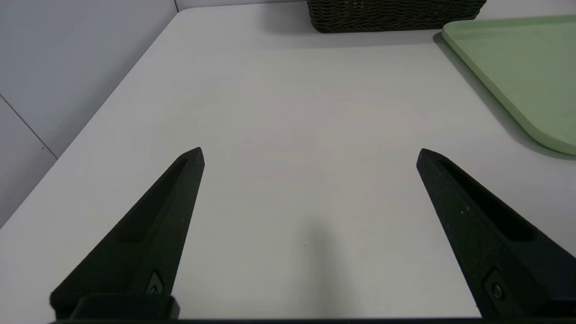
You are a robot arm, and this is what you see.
As for point (148, 99) and point (21, 287), the farther away is point (148, 99).
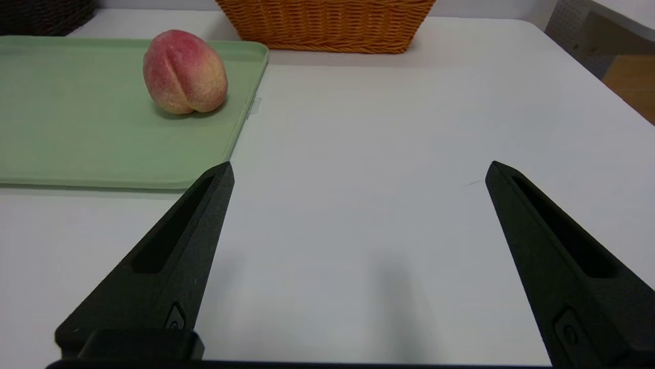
As for point (524, 186) and point (424, 219), the farther away is point (424, 219).
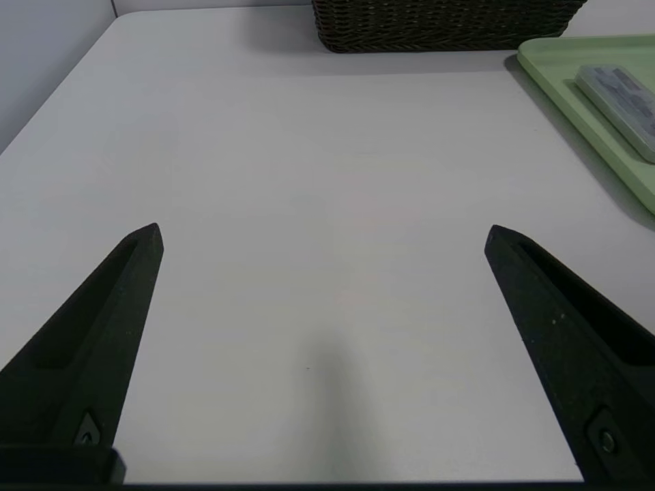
As for point (210, 364) and point (409, 142), the farther away is point (409, 142).
